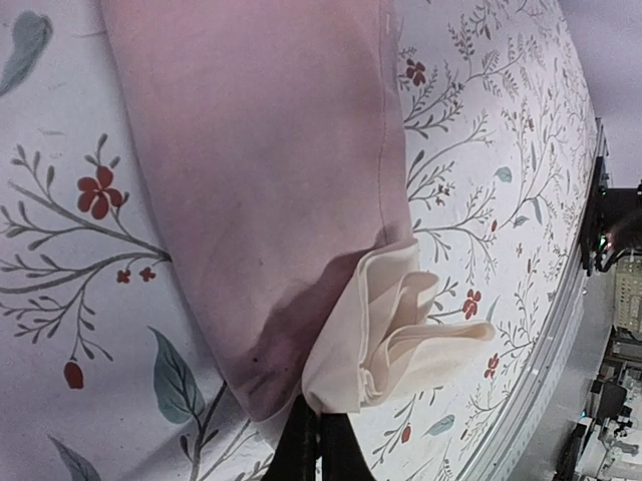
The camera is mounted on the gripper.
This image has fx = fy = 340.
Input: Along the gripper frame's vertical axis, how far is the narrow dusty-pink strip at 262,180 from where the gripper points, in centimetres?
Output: up 6.0 cm
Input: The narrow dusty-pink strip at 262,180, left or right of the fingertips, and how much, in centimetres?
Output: left 1.6 cm
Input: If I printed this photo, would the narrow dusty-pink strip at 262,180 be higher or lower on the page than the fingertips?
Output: higher
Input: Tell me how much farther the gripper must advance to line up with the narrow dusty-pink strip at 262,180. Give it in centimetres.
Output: about 3.0 cm
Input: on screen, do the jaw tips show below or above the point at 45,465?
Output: above
